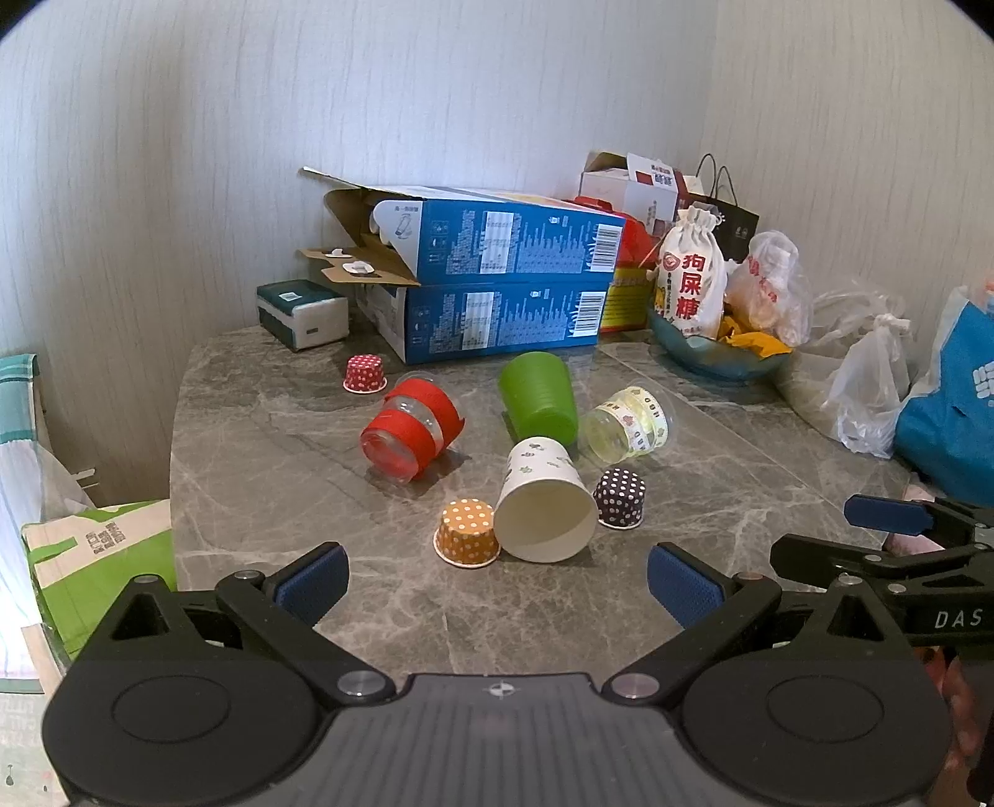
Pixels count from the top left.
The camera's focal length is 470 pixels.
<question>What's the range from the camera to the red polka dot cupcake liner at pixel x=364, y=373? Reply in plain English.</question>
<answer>Looking through the camera, the red polka dot cupcake liner at pixel x=364, y=373 is about 18.9 in away.</answer>
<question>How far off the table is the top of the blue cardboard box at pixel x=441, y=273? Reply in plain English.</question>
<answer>The top of the blue cardboard box at pixel x=441, y=273 is 8.0 in above the table.</answer>
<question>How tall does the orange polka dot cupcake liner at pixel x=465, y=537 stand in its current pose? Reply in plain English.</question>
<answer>The orange polka dot cupcake liner at pixel x=465, y=537 stands 1.1 in high.</answer>
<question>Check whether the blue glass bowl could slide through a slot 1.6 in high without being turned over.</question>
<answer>No</answer>
